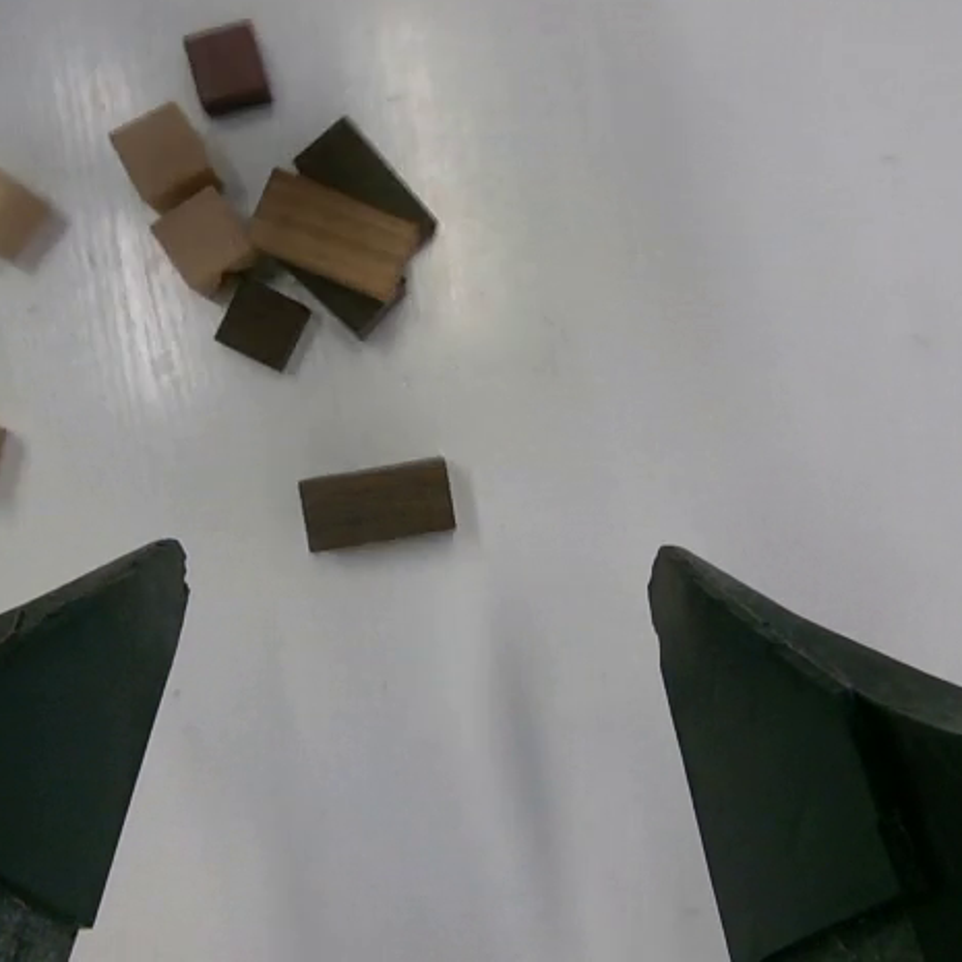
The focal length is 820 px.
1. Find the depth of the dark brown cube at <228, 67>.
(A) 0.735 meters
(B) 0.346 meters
(B) 0.346 meters
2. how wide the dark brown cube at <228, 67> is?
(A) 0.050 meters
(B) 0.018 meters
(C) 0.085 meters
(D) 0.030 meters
(D) 0.030 meters
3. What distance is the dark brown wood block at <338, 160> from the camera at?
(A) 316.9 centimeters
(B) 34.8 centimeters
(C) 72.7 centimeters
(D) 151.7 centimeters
(B) 34.8 centimeters
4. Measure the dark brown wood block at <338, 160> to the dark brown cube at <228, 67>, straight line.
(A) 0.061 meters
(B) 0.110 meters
(A) 0.061 meters
